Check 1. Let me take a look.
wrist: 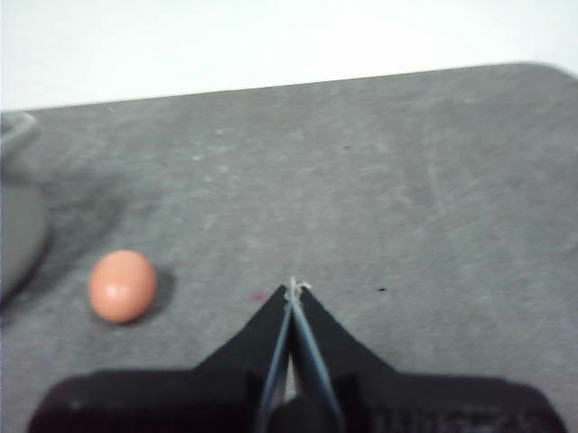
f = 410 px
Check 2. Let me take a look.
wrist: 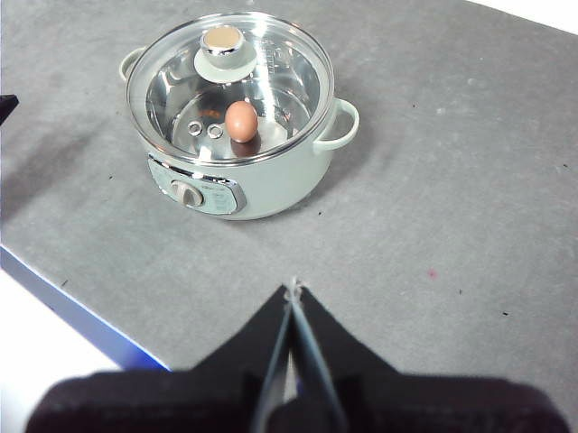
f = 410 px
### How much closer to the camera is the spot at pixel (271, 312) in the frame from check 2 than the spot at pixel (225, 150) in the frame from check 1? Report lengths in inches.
16.1 inches

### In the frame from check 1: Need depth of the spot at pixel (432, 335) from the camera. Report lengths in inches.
10.1 inches

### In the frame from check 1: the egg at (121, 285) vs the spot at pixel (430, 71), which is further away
the spot at pixel (430, 71)

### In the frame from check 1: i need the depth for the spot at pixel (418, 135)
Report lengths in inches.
19.6 inches

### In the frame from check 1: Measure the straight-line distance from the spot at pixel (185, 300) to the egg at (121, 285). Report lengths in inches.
1.9 inches

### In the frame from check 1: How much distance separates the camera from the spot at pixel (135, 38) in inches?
26.8 inches

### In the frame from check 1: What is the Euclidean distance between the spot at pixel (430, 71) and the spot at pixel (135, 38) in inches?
19.8 inches

